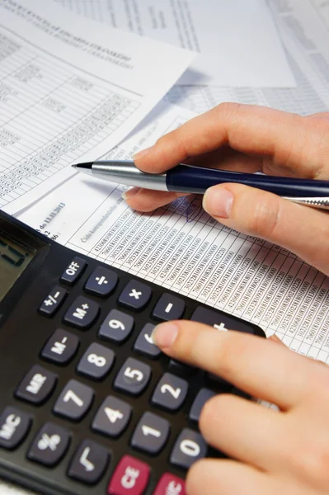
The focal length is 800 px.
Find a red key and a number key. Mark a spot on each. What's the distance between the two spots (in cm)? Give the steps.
Red key: at (170, 485), depth ≈ 25.5 cm
Number key: at (151, 433), depth ≈ 26.4 cm
Difference across the image ≈ 1.6 cm
Depth difference = 26.4 − 25.5 = 0.9 cm
Total distance = √(difference across the image² + depth difference²) = √(1.6² + 0.9²) = 1.8 cm
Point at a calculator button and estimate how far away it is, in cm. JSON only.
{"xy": [220, 320], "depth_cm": 29.3}
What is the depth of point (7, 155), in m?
0.375
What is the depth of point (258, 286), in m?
0.325
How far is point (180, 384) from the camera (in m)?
0.276
